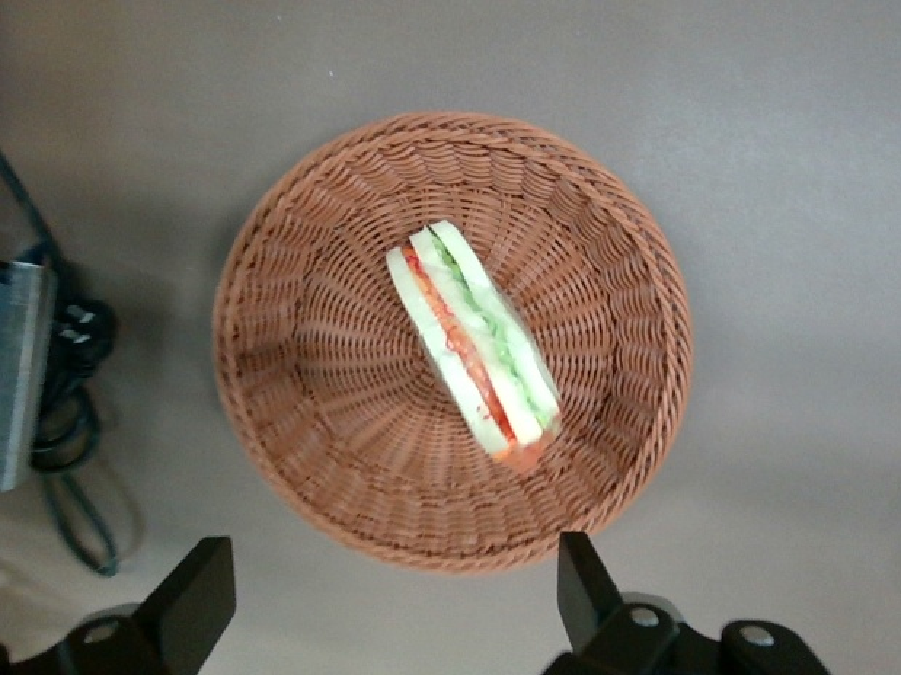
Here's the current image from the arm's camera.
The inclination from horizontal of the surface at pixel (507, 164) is 62°.
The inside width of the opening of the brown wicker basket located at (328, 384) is 10.8 in.
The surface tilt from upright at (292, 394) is 30°.
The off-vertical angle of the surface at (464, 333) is 45°.
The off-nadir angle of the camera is 15°.
